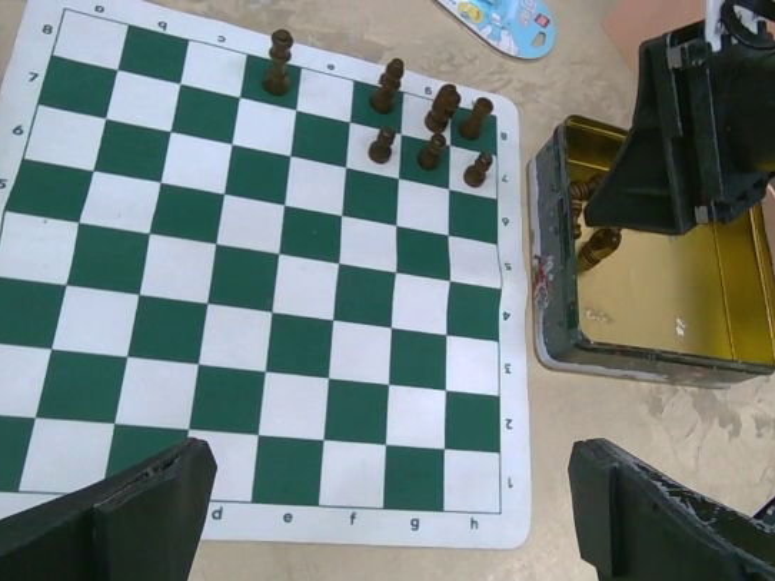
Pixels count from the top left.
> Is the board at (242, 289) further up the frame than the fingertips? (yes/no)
Yes.
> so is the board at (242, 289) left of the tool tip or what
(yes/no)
Yes
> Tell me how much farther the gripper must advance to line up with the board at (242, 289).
0.191 meters.
